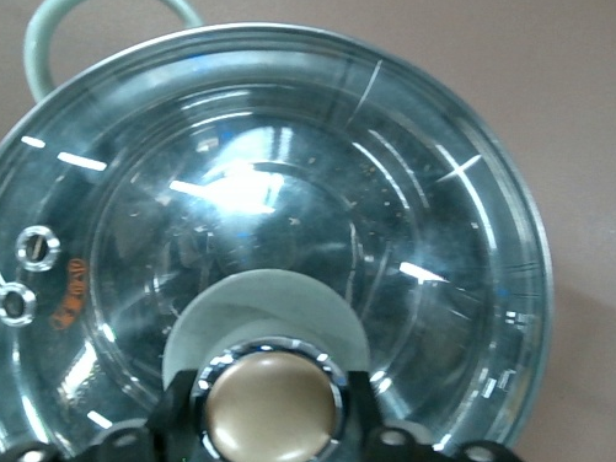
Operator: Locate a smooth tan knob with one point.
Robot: column 269, row 412
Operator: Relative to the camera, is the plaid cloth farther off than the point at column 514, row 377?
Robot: The camera can't see the plaid cloth from here.
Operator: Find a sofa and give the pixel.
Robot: I can't answer that: there isn't a sofa in the photo.
